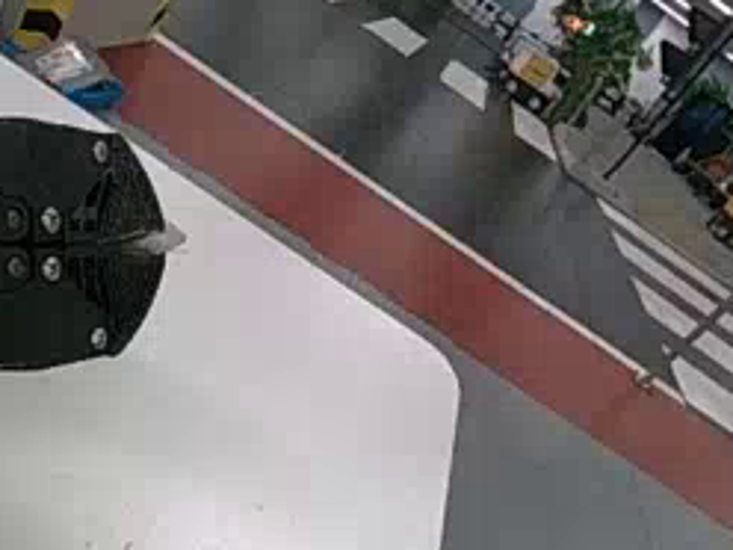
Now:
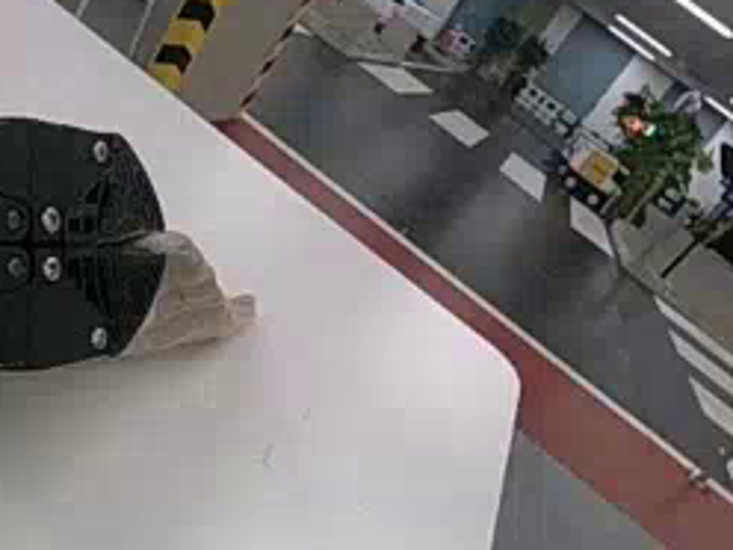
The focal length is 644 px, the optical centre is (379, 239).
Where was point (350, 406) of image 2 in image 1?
[202, 500]
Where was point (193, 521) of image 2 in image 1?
out of view
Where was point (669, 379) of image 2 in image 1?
[614, 283]
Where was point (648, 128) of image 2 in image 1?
[588, 27]
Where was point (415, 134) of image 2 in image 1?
[351, 46]
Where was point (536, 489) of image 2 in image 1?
[488, 412]
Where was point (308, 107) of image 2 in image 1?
[230, 22]
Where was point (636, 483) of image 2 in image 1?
[586, 391]
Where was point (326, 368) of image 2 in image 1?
[169, 440]
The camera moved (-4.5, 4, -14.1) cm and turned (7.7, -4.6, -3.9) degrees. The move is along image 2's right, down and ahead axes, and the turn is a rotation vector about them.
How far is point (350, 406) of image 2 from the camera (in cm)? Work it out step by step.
Same point in image 1: (202, 500)
Lens distortion: small
Without the rotation = (202, 500) rotated by (-7.7, 4.6, 3.9) degrees = (226, 589)
Shift in y = 589 - 406 = 183 px
Pixels from centre = 589 - 239 = 350 px
Depth = (focal length × move down - pixels from centre × move ahead) / shift = (644 × 4 - 350 × (-14.1)) / 183 = (2576 - (-4935)) / 183 = 7511 / 183 = 41.0 cm
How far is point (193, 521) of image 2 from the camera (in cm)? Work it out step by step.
Same point in image 1: out of view, so can't triangulate
Depth by eye ≈ 27.8 cm
